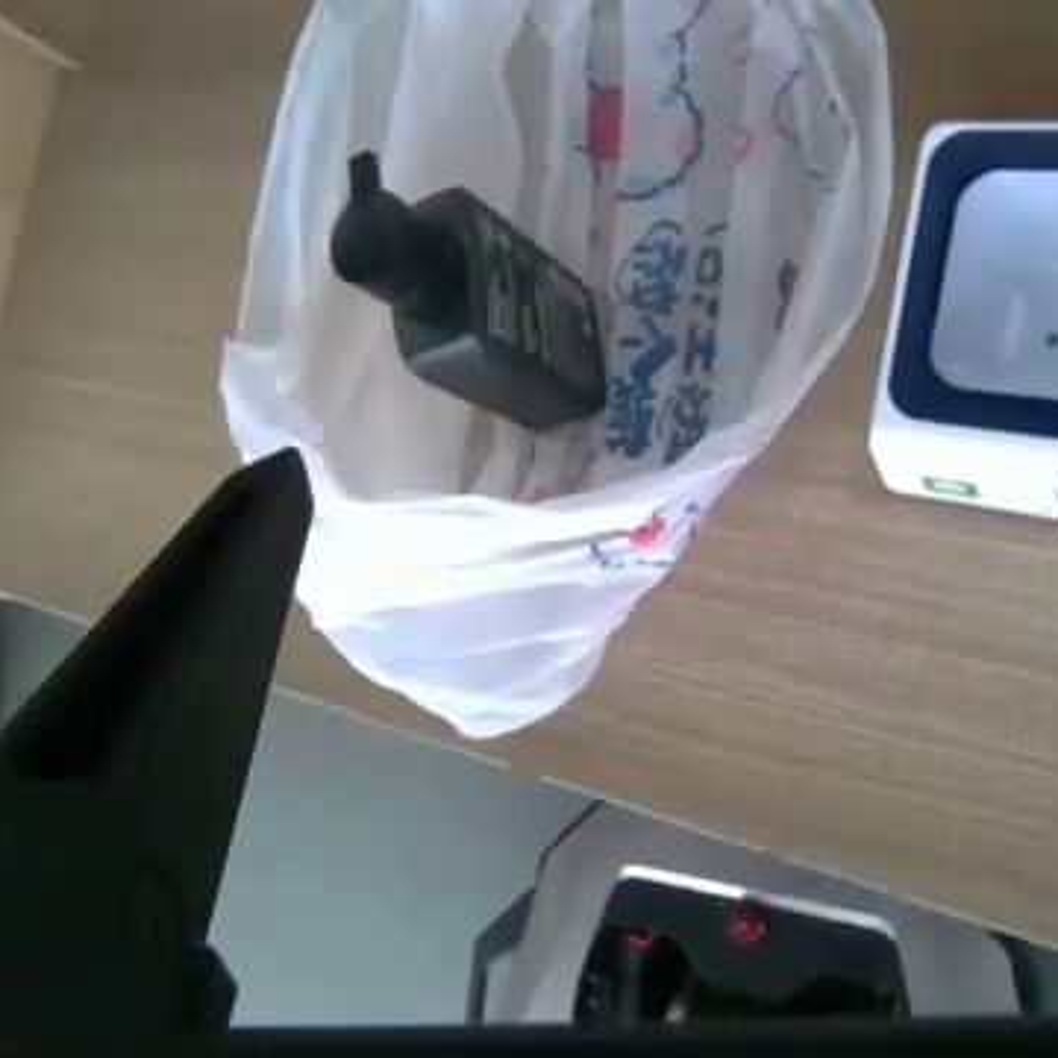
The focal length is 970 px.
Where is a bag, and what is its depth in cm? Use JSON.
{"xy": [668, 127], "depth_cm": 41.7}
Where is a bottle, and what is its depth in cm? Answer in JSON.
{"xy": [492, 310], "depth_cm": 33.3}
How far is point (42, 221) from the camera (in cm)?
60.5
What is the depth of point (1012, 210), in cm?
29.0
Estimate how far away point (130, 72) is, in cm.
59.1
